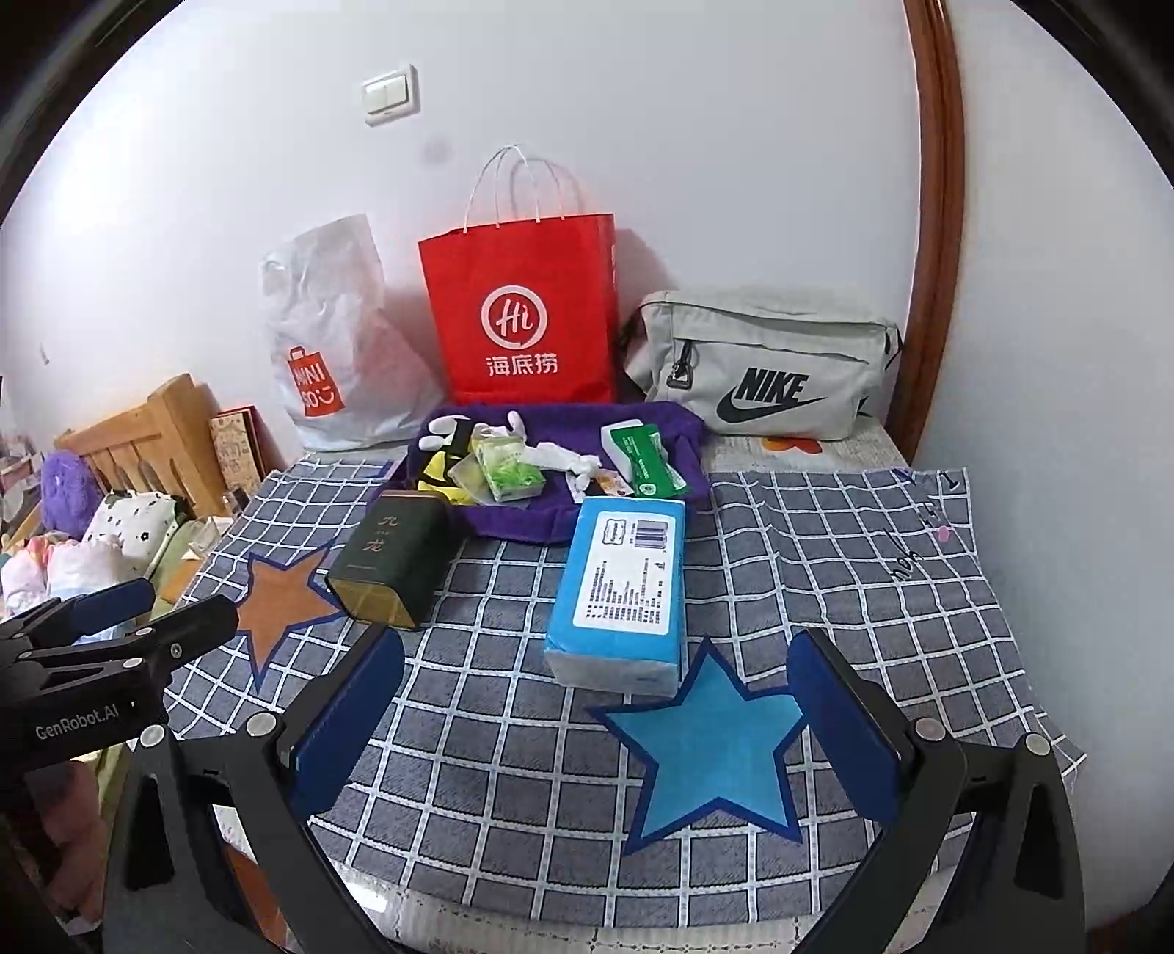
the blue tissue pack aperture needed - 9.0 centimetres
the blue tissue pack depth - 31.6 centimetres
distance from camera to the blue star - 26.6 centimetres
